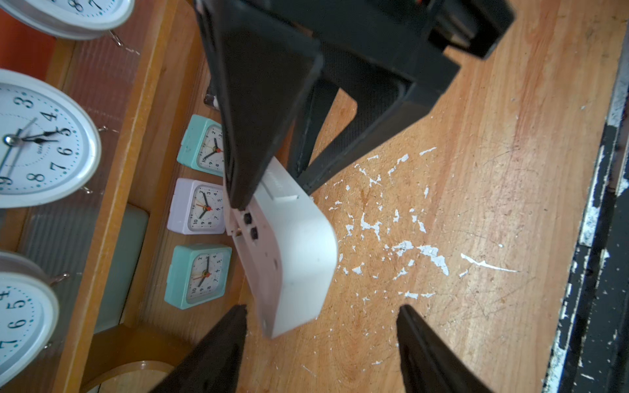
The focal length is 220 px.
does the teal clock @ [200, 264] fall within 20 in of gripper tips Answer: Yes.
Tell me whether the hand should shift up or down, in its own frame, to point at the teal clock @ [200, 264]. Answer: Down.
